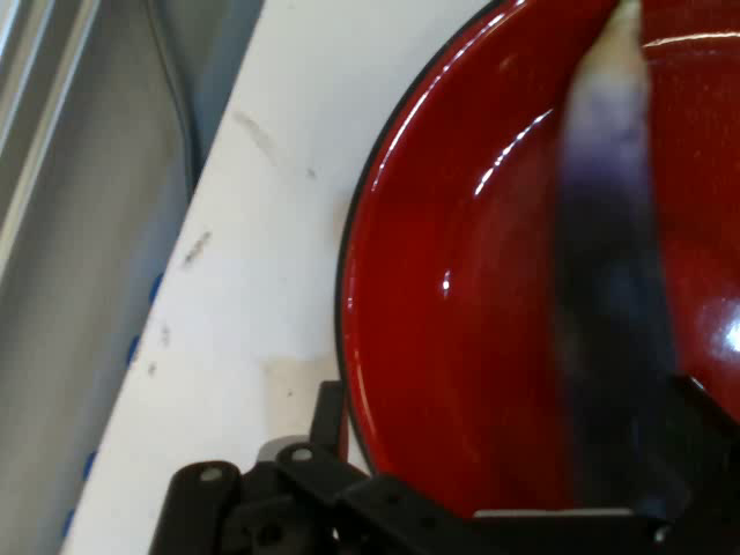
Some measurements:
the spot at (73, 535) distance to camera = 316mm
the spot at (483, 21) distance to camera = 219mm
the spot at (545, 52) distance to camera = 229mm
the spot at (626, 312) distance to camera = 225mm
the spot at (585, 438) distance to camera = 230mm
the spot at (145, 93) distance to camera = 465mm
